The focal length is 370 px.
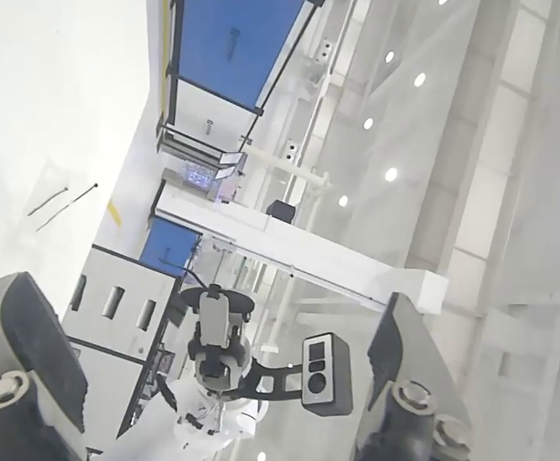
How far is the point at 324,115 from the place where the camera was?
16.662 ft

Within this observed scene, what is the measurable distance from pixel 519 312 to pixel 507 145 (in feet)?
4.779

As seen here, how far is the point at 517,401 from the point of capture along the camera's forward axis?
2.682 metres

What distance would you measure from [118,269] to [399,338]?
1238 millimetres

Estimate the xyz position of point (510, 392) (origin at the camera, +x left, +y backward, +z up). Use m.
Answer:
(-1.660, -2.743, -1.183)

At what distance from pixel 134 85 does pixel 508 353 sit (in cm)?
321.0

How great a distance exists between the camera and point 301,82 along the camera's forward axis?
4952 millimetres

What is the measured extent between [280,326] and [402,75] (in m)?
3.391

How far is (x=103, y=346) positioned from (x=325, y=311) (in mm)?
3381

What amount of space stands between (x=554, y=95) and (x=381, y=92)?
1868mm

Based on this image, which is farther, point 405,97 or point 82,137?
point 405,97

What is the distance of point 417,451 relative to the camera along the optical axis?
73 mm

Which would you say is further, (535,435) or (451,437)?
(535,435)

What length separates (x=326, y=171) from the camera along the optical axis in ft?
16.692

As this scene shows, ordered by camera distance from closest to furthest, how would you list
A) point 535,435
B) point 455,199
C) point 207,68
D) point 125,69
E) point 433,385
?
point 433,385, point 125,69, point 535,435, point 207,68, point 455,199

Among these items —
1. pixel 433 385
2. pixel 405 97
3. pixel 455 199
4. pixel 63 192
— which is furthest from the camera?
pixel 405 97

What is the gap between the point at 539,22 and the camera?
3.712m

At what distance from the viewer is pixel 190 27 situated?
265.0cm

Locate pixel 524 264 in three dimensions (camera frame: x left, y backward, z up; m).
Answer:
(-1.864, -3.074, -0.274)

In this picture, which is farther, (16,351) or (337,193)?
(337,193)

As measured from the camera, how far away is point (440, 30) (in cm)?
441.9

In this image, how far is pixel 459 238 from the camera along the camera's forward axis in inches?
129.54

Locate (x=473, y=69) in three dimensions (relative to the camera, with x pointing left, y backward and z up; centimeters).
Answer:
(-182.1, -394.5, 153.0)
